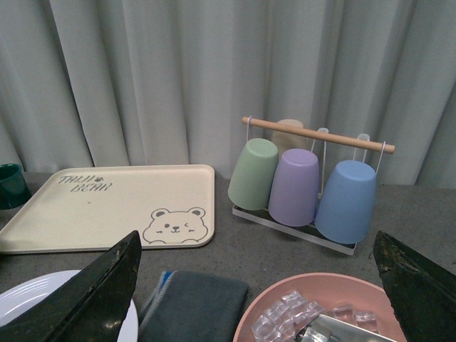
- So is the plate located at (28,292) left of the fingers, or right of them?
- Left, I think.
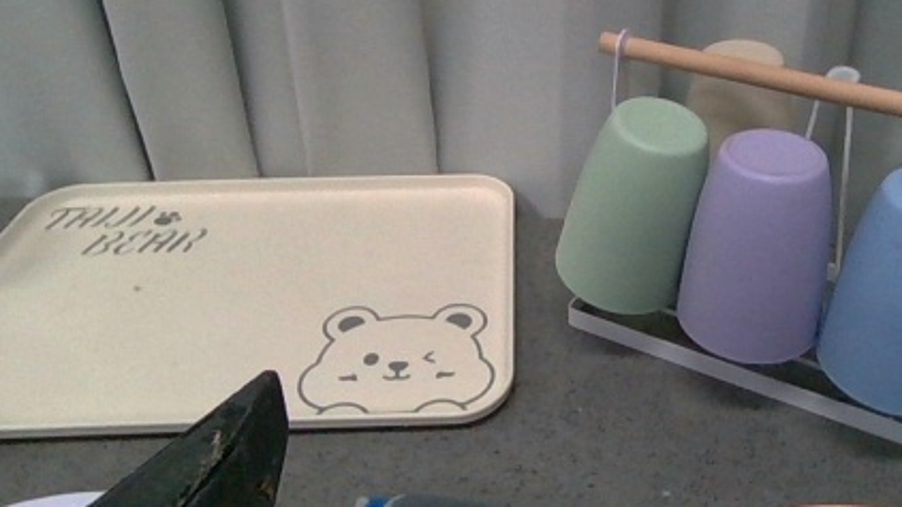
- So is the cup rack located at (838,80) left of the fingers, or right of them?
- Right, I think.
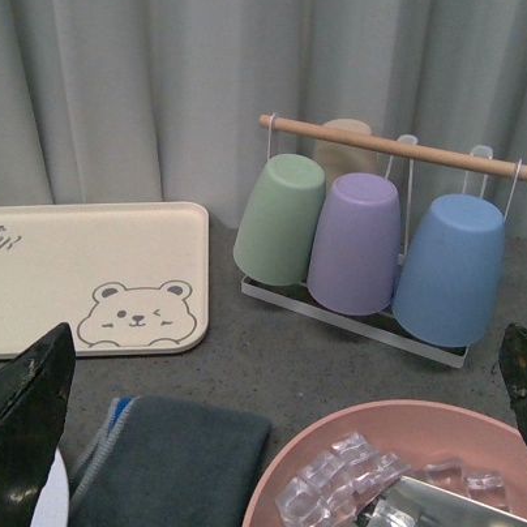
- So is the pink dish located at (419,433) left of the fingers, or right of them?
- Right, I think.
